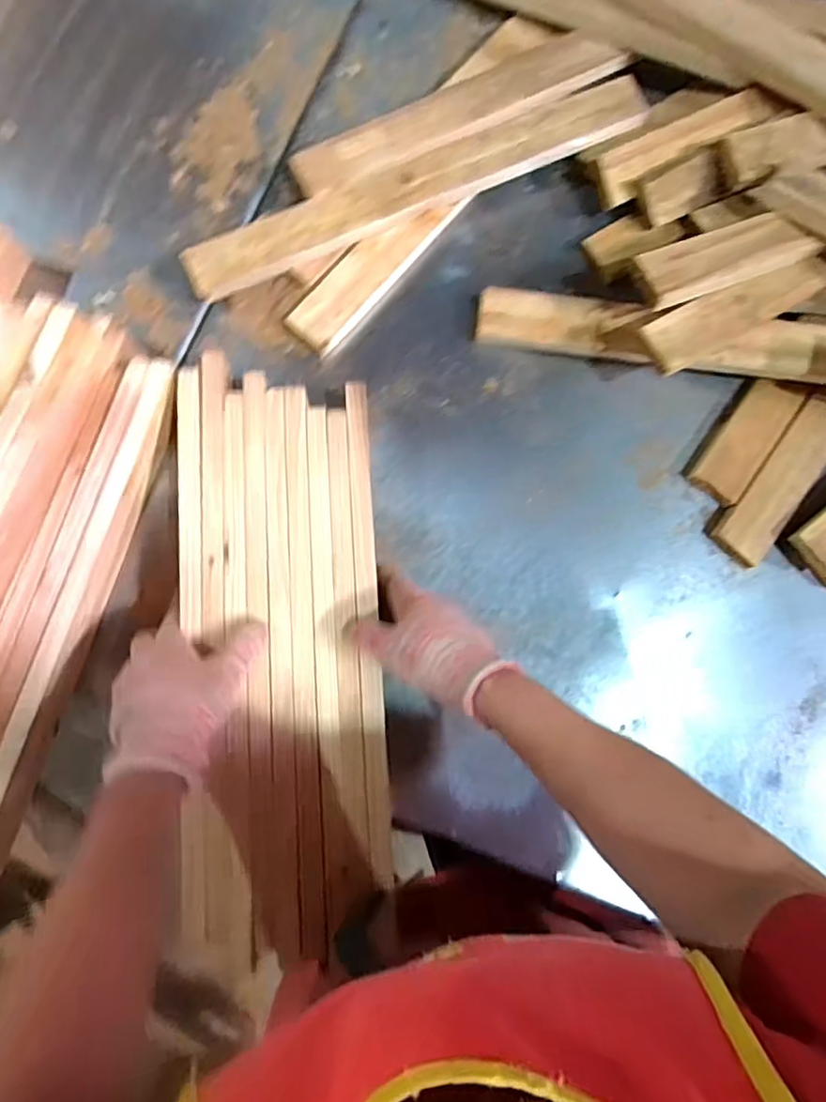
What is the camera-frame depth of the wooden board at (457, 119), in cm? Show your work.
Edges: (295, 180), (608, 45)
Actual span parallel to the image plane: about 35.9 cm
Span in pixels = sqrt((608 - 295)^2 + (180 - 45)^2) = 341 px
Focal length: about 600 px
Distance from the camera = focal length * actual span / span in pixels = 600 * 35.9 / 341 = 63.2 cm
